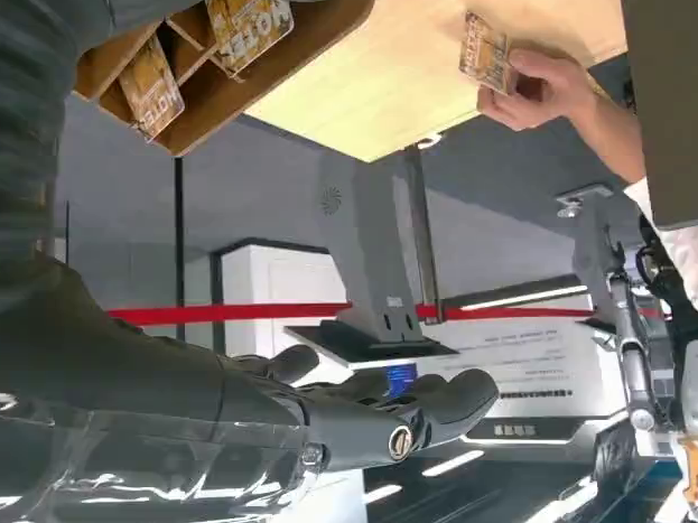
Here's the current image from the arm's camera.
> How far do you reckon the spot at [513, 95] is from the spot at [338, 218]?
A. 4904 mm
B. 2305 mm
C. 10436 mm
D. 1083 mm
D.
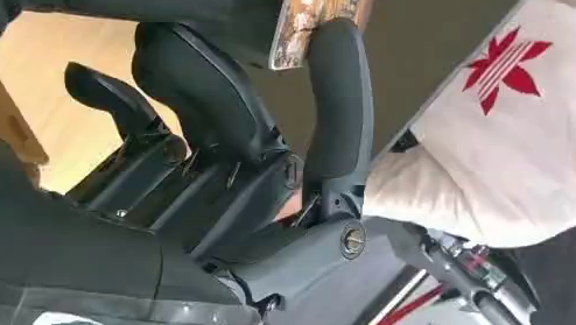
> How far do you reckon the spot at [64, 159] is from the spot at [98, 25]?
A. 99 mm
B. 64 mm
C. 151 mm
C.
